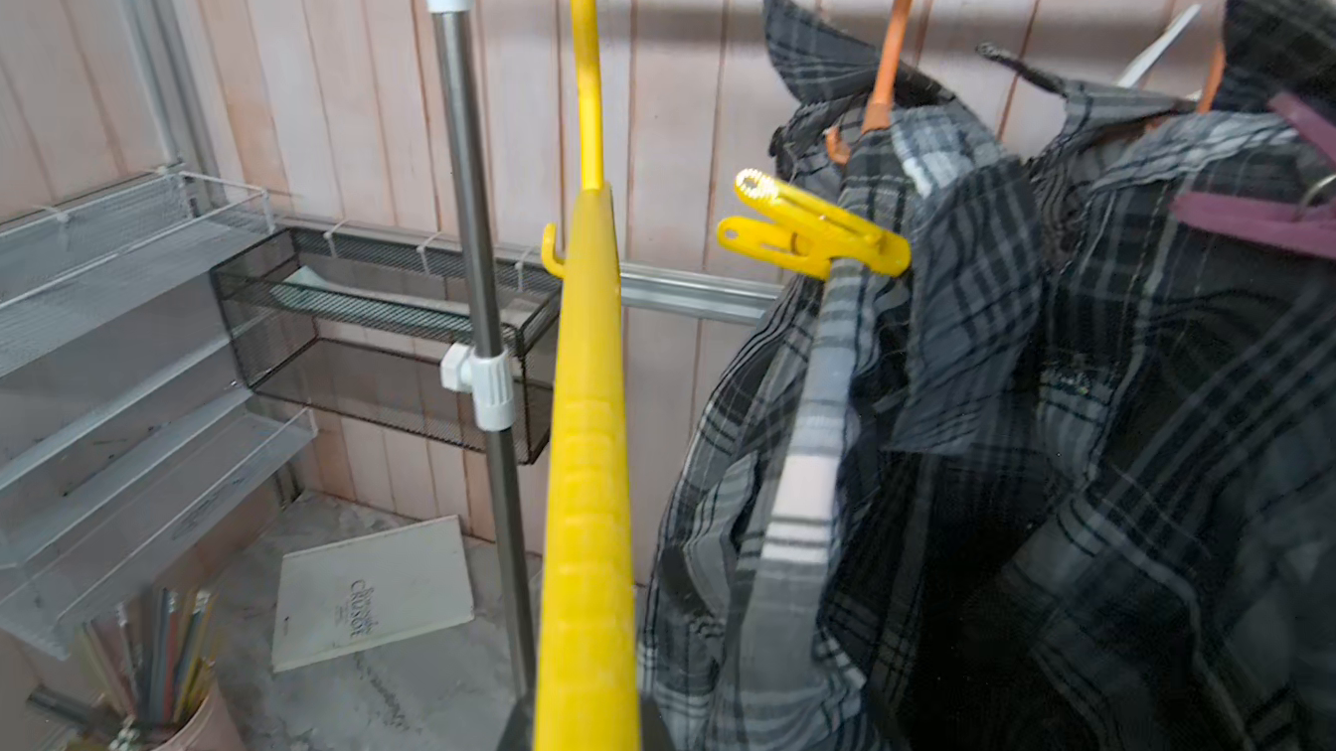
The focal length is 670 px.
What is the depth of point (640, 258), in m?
0.656
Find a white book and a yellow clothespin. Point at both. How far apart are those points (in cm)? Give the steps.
White book: at (381, 588), depth ≈ 79.8 cm
Yellow clothespin: at (811, 231), depth ≈ 20.8 cm
Difference across the image ≈ 43.7 cm
Depth difference = 79.8 - 20.8 = 59.0 cm
Distance = √(difference across the image² + depth difference²) = √(43.7² + 59.0²) = 73.4 cm
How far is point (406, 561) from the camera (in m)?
0.832
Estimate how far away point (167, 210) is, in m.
0.715
